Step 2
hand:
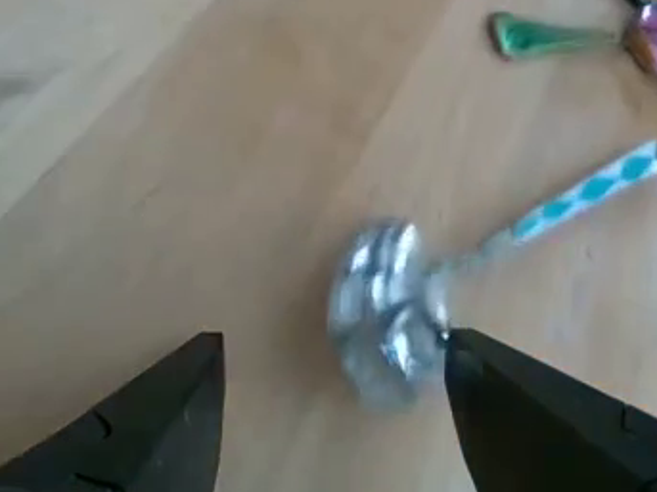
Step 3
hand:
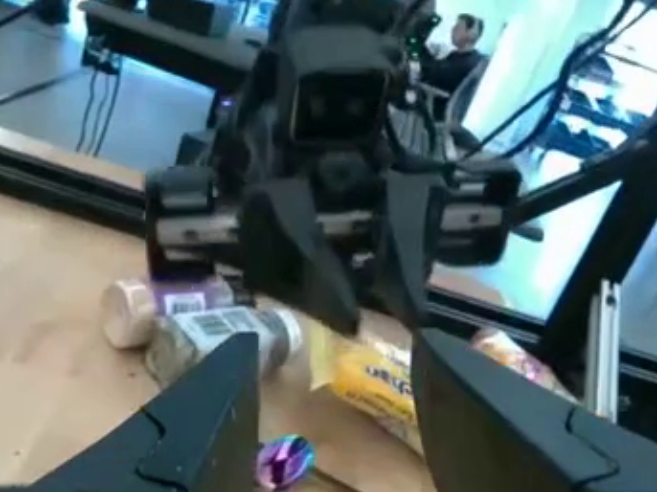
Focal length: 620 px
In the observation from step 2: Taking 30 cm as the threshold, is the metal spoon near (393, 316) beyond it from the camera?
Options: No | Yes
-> No
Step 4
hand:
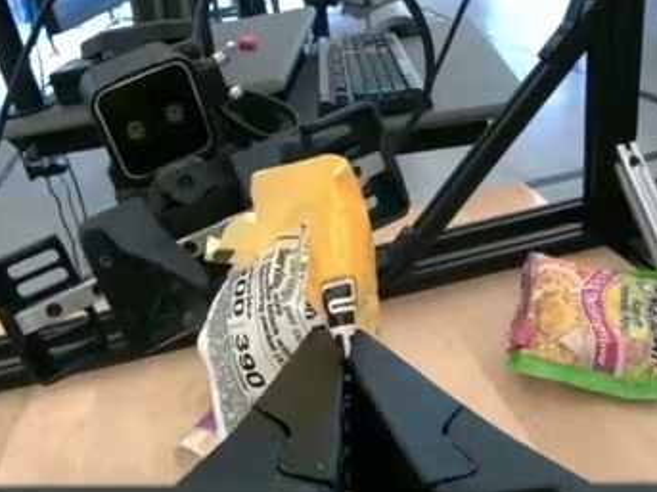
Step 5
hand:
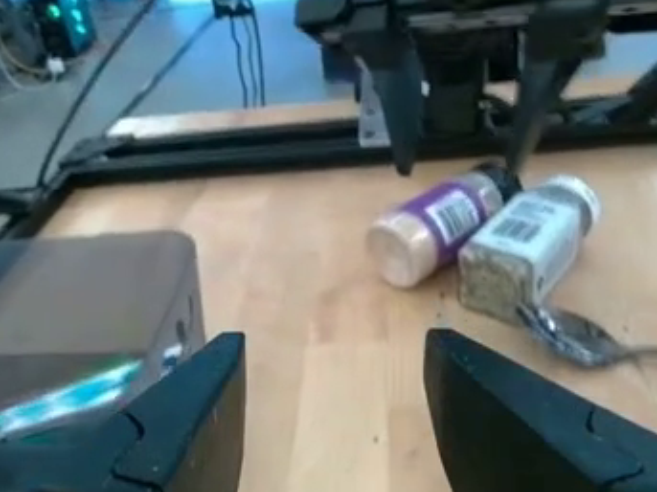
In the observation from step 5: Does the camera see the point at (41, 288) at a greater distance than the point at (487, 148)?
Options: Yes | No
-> No
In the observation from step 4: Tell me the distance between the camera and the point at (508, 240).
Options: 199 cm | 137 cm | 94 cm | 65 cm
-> 65 cm
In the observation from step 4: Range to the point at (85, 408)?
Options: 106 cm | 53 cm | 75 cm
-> 53 cm
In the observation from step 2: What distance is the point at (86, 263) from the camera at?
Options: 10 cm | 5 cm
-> 10 cm
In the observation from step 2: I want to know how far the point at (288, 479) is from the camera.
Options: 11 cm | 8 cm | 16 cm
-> 11 cm
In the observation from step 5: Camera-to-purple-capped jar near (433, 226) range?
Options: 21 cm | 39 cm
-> 39 cm
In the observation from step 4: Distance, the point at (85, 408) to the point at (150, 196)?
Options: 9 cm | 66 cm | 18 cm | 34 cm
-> 34 cm
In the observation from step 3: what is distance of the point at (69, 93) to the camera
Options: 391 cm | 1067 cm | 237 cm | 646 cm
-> 391 cm
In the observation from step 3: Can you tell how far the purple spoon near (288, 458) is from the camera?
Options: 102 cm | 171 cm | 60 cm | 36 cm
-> 36 cm
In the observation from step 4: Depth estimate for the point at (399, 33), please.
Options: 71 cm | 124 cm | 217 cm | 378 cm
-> 124 cm
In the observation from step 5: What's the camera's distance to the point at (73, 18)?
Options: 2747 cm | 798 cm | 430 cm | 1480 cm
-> 430 cm
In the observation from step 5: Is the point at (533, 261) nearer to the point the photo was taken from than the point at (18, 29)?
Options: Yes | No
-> Yes
